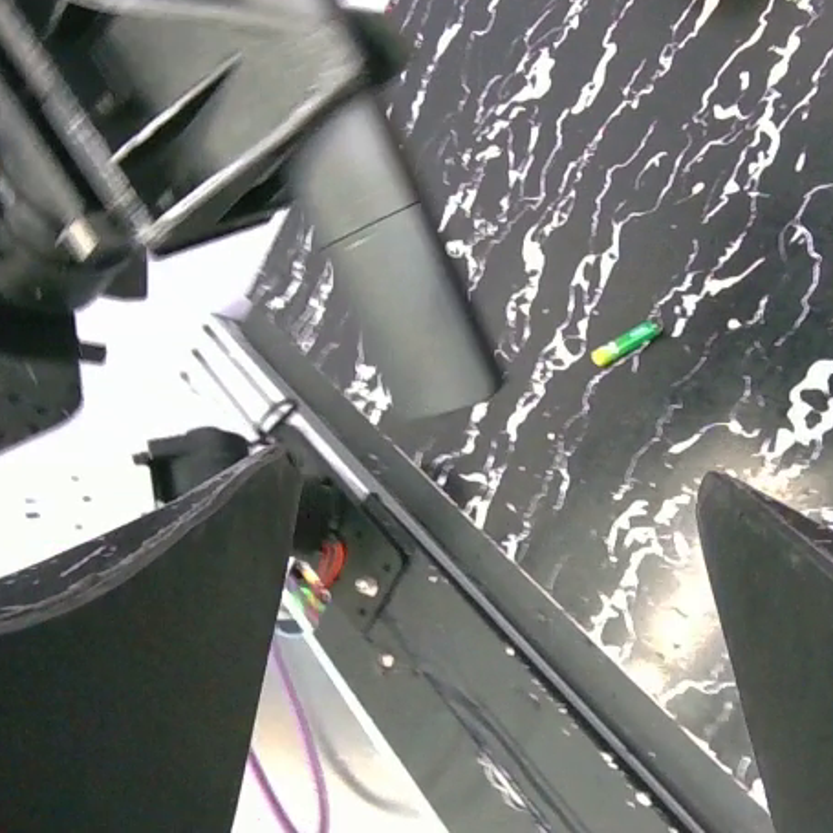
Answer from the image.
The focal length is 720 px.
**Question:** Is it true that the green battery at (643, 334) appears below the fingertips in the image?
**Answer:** No.

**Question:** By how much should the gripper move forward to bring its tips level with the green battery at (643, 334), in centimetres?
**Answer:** About 22.3 centimetres.

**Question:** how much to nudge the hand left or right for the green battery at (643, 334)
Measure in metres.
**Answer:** 0.087 metres right, more or less.

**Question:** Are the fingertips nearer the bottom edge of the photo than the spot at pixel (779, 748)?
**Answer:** No.

